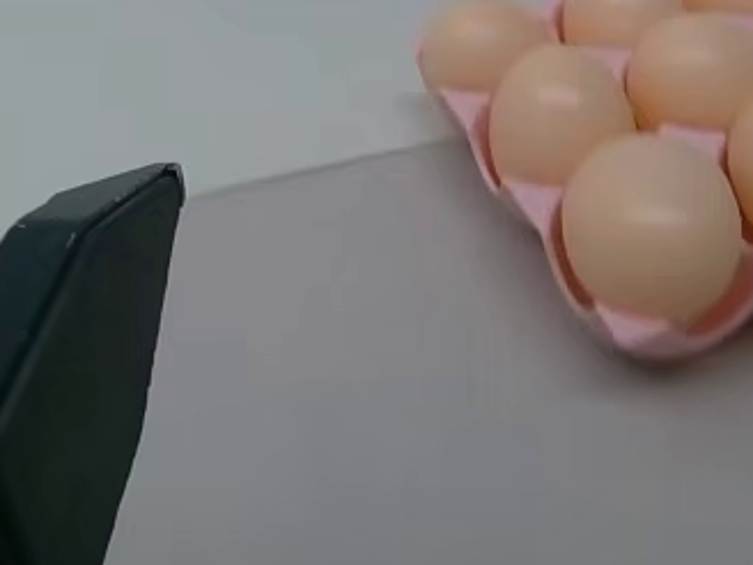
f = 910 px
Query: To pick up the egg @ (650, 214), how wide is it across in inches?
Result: 1.6
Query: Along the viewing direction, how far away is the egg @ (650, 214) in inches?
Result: 8.1
